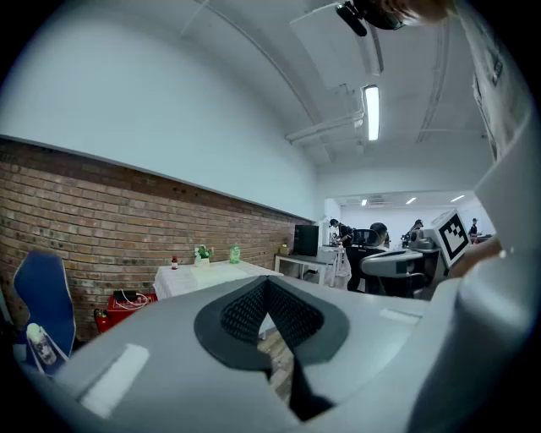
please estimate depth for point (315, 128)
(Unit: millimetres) 1923 millimetres.
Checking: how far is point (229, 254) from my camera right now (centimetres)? 131.4 centimetres.
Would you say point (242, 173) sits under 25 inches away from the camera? No.
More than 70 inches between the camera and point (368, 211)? Yes.
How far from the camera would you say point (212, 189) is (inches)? 41.8 inches.
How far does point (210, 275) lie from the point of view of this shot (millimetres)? 673 millimetres.
